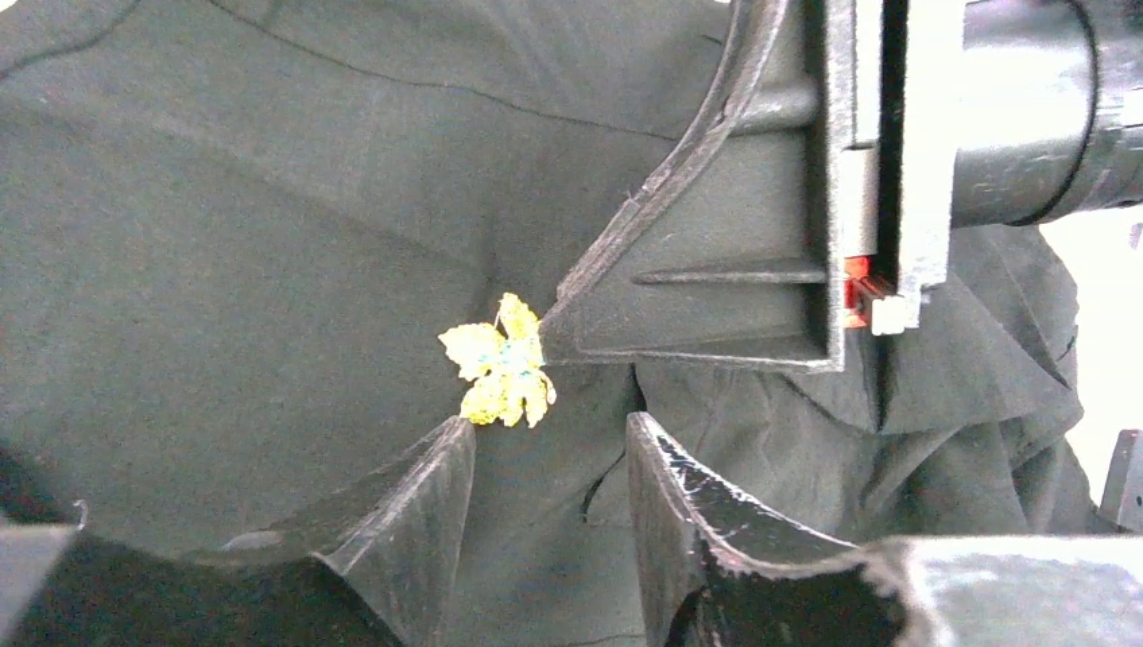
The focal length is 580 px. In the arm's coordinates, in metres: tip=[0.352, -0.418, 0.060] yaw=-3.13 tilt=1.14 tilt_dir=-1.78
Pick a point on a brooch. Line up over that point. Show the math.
Brooch: at (499, 376)
Spot straight below the gripper: (505, 436)
Offset right in the image ≈ -0.004 m
Offset up in the image ≈ 0.018 m
Image right, in the arm's axes = (cos(yaw), sin(yaw)) = (cos(-3.13), sin(-3.13)) = (-1.000, -0.012)
Image up, in the arm's axes = (-sin(yaw), cos(yaw)) = (0.012, -1.000)
Move = offset right * image right + offset up * image up = -0.004 * (-1.000, -0.012) + 0.018 * (0.012, -1.000) = (0.004, -0.018) m
Goal = tip + move = (0.352, -0.418) + (0.004, -0.018) = (0.356, -0.436) m
Distance to move = sqrt(0.004^2 + (-0.018)^2) = 0.018 m
Lined up before the move (within 0.02 m)? 0.018 < 0.02, so yes
